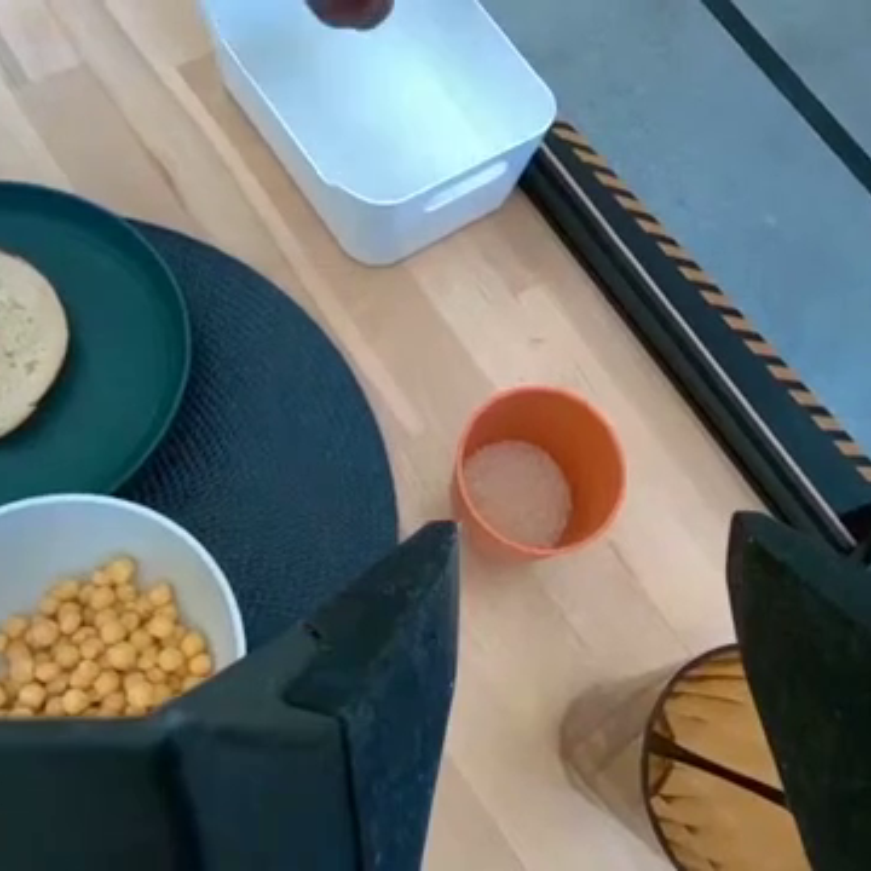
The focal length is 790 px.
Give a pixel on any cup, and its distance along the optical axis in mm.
(535, 473), 453 millimetres
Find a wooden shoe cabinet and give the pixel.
The camera can't see the wooden shoe cabinet from here.
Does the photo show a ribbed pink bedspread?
Nope
